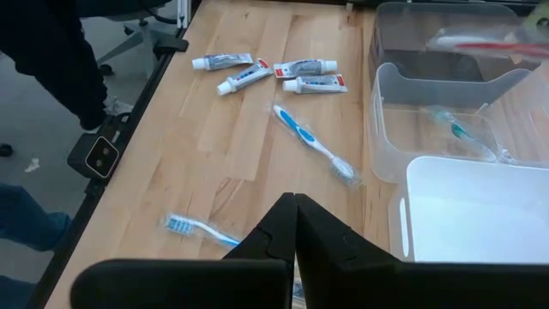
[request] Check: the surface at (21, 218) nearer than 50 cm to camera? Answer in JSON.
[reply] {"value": false}
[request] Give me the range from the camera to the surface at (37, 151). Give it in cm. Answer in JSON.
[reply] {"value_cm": 133.4}
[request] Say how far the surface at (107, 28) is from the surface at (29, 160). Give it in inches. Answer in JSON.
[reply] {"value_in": 39.0}
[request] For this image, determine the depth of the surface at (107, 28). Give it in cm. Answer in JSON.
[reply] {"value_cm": 179.8}
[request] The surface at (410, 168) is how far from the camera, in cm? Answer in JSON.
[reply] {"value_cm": 26.7}
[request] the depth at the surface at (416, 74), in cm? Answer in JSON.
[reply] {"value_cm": 42.6}
